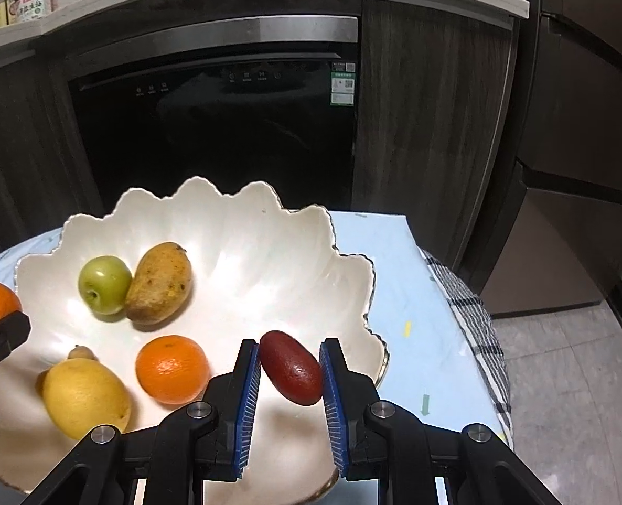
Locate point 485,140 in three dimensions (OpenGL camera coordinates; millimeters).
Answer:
(392, 249, -613)

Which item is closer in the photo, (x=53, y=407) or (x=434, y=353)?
(x=53, y=407)

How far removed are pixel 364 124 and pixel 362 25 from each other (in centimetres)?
19.9

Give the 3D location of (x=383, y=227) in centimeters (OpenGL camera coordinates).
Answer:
(7.4, 2.5, -32.6)

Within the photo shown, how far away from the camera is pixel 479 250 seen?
76.0cm

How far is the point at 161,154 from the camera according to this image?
0.611 meters

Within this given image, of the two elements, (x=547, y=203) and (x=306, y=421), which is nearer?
(x=306, y=421)

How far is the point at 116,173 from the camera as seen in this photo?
2.055 ft

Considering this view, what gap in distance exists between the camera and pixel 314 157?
64.1cm

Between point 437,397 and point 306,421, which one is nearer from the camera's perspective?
point 306,421

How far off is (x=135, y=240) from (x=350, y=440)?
271mm

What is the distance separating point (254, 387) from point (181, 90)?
60.2cm

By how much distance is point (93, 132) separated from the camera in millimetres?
552

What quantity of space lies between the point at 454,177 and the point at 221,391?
28.60 inches

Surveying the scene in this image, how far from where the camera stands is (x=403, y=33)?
474 mm

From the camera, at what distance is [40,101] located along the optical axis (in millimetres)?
433

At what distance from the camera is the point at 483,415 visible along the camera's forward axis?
17.6cm
